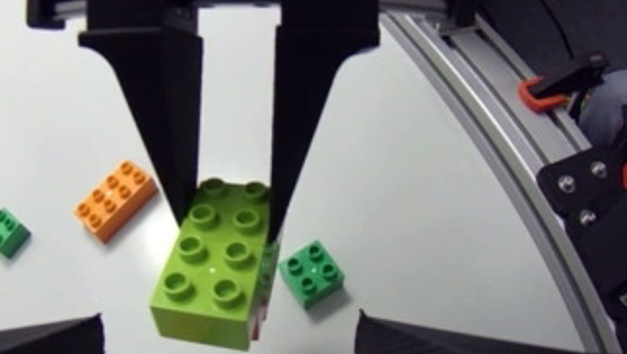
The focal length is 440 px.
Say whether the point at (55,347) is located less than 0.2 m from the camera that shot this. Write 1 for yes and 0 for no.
1
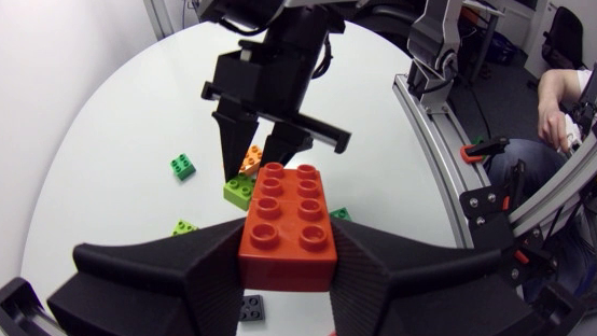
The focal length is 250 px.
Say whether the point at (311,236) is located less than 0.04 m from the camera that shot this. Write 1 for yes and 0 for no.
0
